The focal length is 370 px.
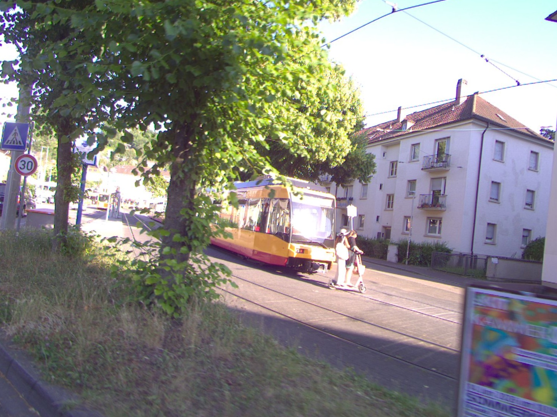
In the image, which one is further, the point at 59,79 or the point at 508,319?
the point at 508,319

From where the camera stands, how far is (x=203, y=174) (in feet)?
15.8

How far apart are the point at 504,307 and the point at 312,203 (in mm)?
6756

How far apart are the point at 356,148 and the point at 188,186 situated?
1928cm

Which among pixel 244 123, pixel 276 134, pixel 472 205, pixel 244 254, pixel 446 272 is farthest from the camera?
pixel 472 205

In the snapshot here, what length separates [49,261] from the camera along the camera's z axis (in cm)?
785

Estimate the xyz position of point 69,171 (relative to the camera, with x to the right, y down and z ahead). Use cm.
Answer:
(-455, -77, 831)

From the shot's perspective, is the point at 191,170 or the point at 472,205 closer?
the point at 191,170

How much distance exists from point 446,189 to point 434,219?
3.86 m

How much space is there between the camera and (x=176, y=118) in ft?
14.1

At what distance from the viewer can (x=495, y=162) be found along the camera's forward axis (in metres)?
26.2

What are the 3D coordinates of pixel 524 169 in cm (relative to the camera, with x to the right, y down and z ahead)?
(1858, -287, 2745)

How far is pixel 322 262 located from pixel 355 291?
2876 millimetres

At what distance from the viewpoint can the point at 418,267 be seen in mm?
22745

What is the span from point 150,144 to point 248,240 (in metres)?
9.37

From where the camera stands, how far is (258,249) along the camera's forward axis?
13.8 metres

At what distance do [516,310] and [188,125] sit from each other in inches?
423

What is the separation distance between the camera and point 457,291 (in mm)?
14188

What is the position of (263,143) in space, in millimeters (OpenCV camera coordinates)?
(-209, -890, 5293)

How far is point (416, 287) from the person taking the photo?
13364 millimetres

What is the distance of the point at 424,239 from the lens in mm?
27997

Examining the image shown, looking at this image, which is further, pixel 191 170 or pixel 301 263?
pixel 301 263

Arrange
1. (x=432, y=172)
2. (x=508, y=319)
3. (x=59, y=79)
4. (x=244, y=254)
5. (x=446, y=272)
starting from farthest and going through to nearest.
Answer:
(x=432, y=172)
(x=446, y=272)
(x=244, y=254)
(x=508, y=319)
(x=59, y=79)
